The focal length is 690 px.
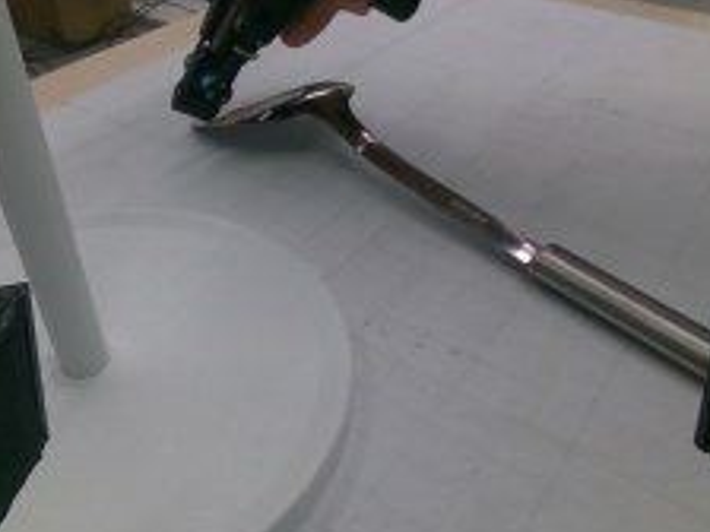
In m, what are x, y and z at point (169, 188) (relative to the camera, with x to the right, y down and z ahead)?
(-0.104, -0.043, 0.377)

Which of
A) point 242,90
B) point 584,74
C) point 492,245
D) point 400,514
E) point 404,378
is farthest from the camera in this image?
point 584,74

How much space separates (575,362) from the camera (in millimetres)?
288

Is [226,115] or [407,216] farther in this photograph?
[226,115]

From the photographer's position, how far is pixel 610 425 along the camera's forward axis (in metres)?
0.263

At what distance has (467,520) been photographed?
22.8cm

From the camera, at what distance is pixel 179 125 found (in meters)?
0.436

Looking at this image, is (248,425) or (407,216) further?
(407,216)

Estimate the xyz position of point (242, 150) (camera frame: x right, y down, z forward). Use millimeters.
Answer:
(-68, -70, 412)

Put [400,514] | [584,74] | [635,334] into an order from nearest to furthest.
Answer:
[400,514], [635,334], [584,74]

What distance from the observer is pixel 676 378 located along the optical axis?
0.932ft

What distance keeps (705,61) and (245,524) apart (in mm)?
507

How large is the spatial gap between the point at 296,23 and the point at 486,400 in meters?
0.215

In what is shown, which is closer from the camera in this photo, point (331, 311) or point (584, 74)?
point (331, 311)

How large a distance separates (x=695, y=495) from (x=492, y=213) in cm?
17.2

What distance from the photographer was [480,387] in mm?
274

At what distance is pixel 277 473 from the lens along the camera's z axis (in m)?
0.226

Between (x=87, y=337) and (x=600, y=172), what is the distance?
299mm

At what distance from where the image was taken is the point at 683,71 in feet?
1.735

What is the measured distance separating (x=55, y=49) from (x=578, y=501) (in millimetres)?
2208

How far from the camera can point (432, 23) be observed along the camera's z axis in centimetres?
59.1

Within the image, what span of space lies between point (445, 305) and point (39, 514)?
184 mm

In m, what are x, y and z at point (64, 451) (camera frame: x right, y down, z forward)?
(-0.099, 0.063, 0.227)
